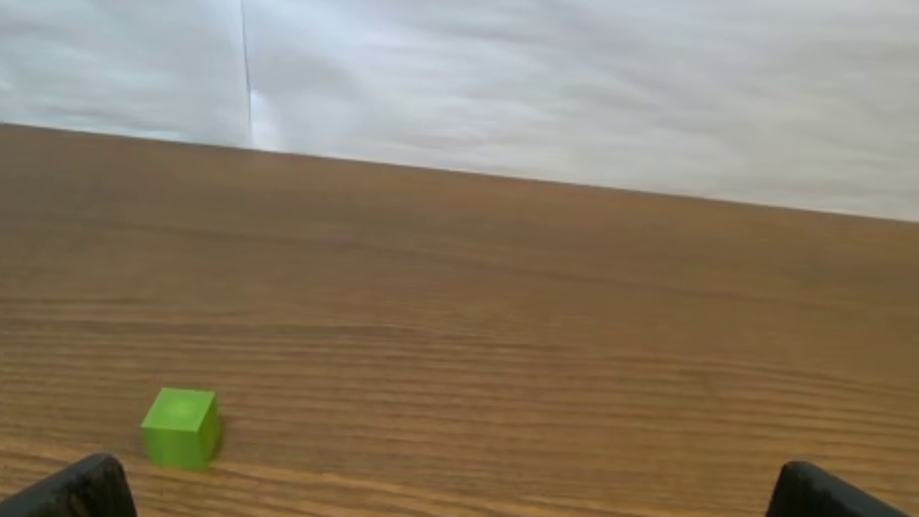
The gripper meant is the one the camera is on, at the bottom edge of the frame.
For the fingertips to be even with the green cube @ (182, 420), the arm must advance 6.4 in.
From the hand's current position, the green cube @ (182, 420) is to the left.
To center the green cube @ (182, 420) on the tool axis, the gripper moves 5.0 in left and 4.8 in down.
